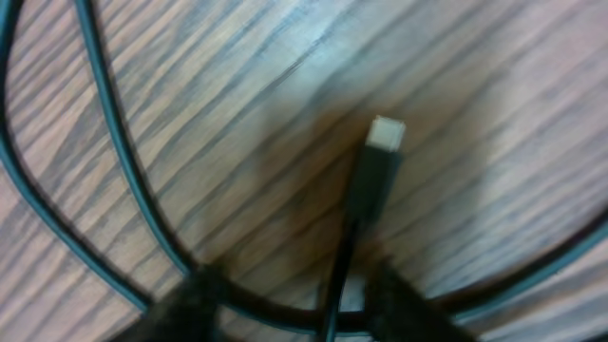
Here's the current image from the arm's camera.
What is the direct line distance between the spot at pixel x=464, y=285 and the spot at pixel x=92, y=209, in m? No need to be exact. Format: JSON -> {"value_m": 0.12}
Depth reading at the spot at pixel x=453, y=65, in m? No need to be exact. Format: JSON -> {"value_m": 0.08}
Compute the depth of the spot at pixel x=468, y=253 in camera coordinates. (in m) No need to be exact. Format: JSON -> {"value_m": 0.09}
